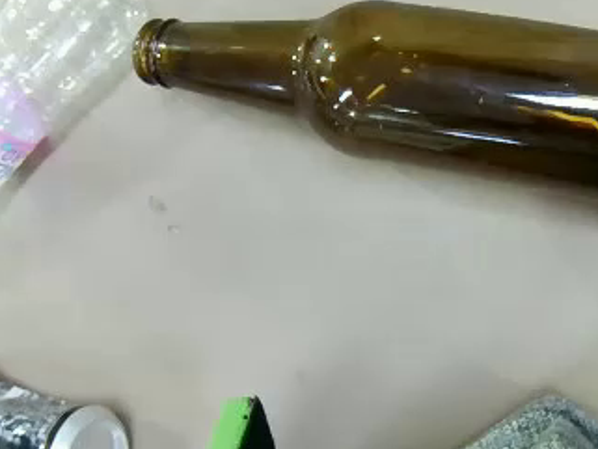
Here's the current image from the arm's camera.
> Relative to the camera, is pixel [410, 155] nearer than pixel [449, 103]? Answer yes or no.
no
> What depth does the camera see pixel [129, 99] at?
~28.7cm
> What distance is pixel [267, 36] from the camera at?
~22.7cm
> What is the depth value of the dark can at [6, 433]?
~24.0cm
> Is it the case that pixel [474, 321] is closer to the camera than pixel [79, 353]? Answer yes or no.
yes
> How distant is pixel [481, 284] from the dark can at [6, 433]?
~19.2cm
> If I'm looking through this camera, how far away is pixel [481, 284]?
~23.9cm
